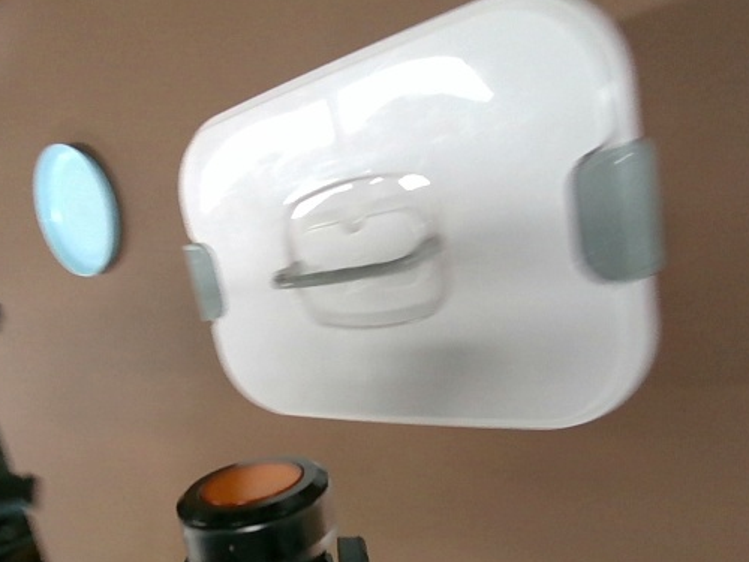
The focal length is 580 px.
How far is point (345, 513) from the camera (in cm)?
68.7
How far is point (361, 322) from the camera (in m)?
0.404
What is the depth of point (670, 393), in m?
0.433
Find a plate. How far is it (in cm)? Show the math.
Pixel: (77, 206)
Endpoints: (64, 144), (88, 275)
Size in pixels = sqrt((88 - 64)^2 + (275 - 144)^2) = 133 px
Physical size ≈ 18.2 cm
Depth = focal length * physical size / size in pixels = 580 * 18.2 / 133 = 79.4 cm
